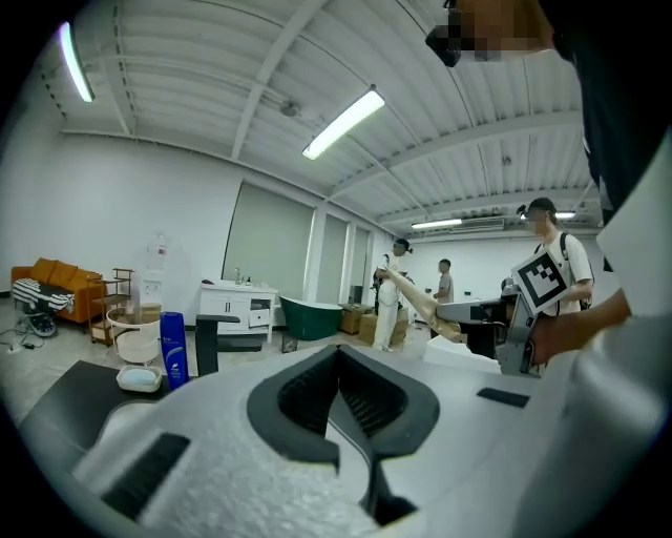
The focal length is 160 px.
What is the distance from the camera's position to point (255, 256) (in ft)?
8.80

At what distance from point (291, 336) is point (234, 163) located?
10.766 ft

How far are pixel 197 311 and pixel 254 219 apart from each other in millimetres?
1840

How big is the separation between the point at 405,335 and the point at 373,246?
2610 millimetres

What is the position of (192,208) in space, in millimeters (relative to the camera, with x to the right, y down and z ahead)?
(-2255, -930, 1895)

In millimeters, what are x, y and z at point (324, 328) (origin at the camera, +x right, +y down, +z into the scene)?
(-209, 1110, 2780)

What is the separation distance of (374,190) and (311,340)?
10.427 feet

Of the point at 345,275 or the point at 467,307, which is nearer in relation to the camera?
the point at 467,307

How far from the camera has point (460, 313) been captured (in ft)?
0.63

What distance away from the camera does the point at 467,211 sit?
304.9cm

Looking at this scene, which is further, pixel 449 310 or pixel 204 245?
pixel 204 245

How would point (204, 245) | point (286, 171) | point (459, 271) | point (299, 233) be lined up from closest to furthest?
point (204, 245) < point (286, 171) < point (299, 233) < point (459, 271)

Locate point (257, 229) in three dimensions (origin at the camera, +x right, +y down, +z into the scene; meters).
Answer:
(-1.442, -0.701, 2.694)

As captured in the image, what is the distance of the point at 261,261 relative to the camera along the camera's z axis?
2.76m

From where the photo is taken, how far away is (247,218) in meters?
2.56

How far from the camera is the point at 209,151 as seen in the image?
1769 millimetres

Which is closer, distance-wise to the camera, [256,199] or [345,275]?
[256,199]

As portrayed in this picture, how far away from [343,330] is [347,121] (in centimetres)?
346.6

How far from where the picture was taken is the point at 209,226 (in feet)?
6.90

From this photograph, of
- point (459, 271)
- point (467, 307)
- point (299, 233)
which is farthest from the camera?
point (459, 271)

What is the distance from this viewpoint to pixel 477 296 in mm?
3452

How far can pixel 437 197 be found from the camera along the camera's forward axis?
2838mm

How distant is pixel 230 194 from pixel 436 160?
3.39 metres
